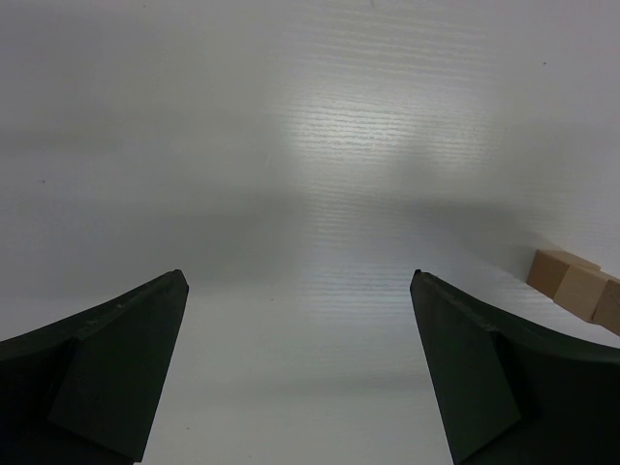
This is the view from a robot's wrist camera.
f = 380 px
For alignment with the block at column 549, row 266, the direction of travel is right.
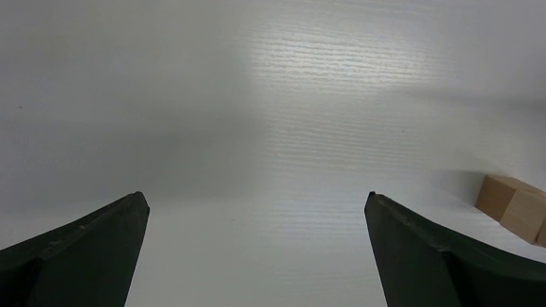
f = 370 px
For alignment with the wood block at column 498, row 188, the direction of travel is right.
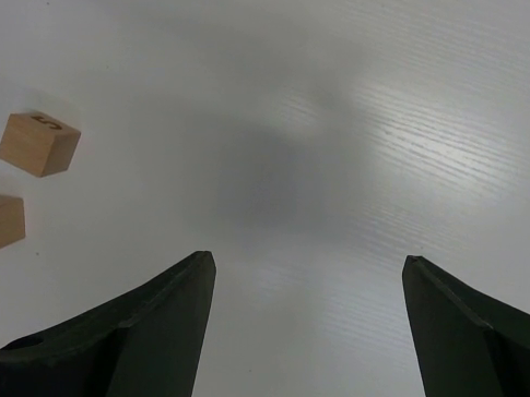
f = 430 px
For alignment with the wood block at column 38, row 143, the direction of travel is left.
